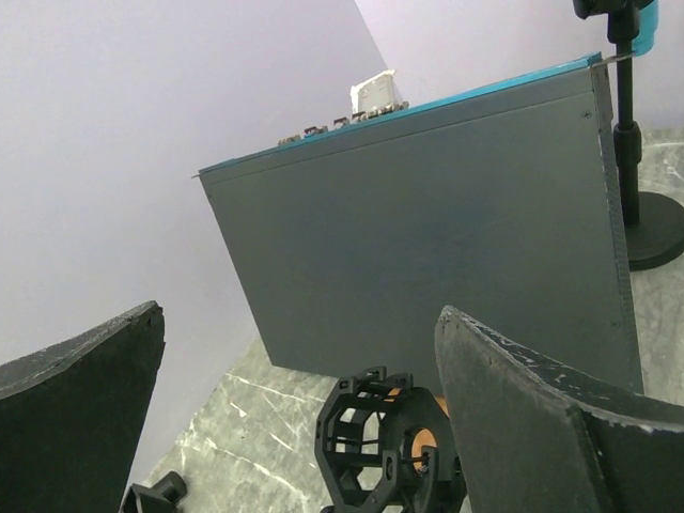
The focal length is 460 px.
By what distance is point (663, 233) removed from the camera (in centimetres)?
51.0

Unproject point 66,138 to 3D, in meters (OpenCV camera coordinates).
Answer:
(-0.335, -0.144, 0.542)

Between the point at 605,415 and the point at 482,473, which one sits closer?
the point at 605,415

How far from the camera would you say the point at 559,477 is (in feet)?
0.24

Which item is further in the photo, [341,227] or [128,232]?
[128,232]

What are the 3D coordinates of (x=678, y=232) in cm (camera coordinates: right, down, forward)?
(35.5, -2.5, 50.2)

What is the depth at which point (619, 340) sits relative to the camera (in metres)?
0.35

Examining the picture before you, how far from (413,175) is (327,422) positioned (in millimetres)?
216

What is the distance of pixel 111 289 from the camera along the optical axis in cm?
60.1

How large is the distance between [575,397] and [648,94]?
0.73 m

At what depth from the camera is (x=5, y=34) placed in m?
0.49

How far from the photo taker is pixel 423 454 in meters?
0.24

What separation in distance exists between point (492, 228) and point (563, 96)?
4.28 inches

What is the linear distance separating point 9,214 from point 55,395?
0.55 m

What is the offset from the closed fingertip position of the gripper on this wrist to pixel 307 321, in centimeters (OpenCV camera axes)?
(-3.0, 6.1, 42.0)

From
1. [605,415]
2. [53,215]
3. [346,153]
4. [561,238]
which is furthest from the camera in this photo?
[53,215]

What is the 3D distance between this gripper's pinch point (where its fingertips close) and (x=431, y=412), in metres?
0.18

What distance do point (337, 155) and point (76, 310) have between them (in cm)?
40.1

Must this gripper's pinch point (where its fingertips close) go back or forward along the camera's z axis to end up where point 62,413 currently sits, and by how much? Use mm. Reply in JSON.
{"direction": "back", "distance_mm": 62}

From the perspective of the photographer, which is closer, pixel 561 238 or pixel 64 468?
pixel 64 468

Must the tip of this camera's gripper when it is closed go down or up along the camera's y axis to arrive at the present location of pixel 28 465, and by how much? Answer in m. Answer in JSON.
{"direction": "down", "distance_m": 0.018}

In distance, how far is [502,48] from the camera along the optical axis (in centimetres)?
71.9

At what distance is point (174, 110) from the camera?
0.62 metres

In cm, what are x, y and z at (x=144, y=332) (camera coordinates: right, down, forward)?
(-5.6, 2.2, 12.7)

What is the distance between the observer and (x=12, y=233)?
517 mm

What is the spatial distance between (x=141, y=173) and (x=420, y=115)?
1.333ft

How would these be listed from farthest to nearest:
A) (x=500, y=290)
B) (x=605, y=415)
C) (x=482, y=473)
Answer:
(x=500, y=290) → (x=482, y=473) → (x=605, y=415)
